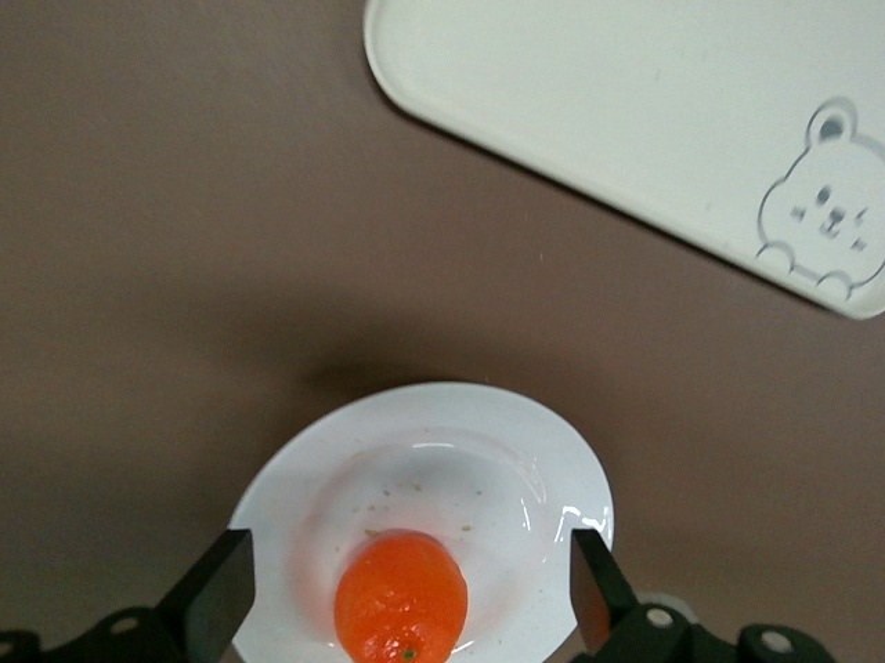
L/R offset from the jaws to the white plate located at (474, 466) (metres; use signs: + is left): -0.027
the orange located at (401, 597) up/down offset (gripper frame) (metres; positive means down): 0.085
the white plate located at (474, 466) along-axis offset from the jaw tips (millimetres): 157
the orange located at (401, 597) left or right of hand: left
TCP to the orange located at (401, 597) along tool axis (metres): 0.109
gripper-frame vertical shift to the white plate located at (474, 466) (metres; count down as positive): 0.030
